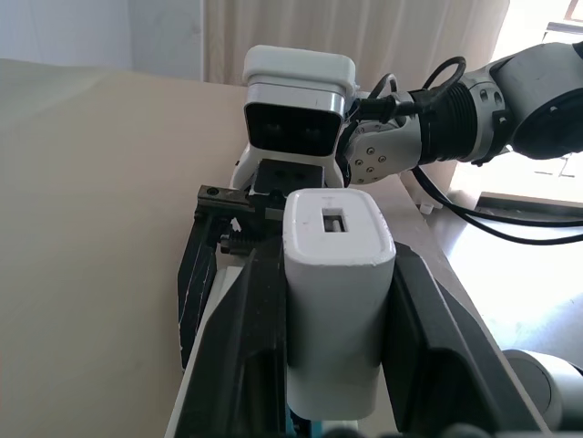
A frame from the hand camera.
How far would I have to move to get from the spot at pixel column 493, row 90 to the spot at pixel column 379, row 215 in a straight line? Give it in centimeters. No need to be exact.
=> It comes to 21cm.
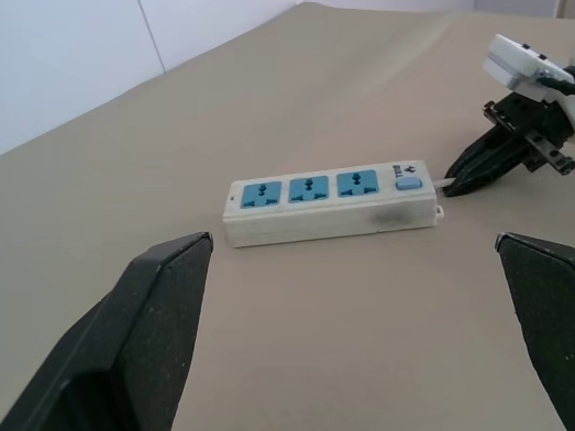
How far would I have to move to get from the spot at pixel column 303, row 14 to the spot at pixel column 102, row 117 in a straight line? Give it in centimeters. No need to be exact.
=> It comes to 49cm.
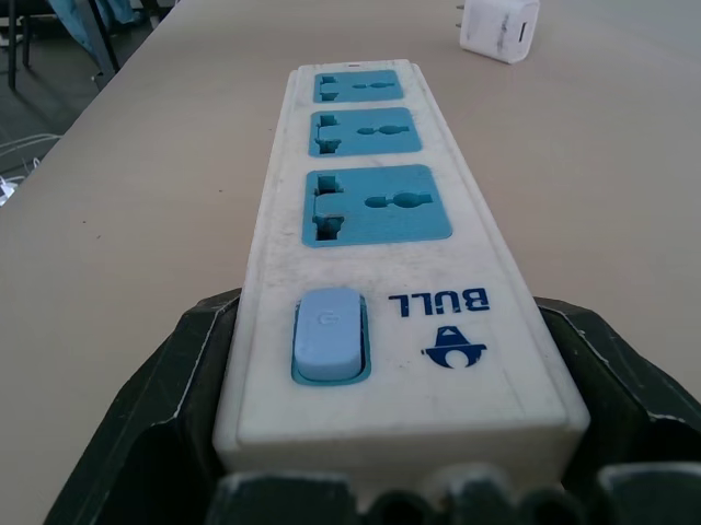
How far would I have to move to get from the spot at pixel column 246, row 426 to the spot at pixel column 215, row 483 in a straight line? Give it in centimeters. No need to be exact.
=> It comes to 1cm.
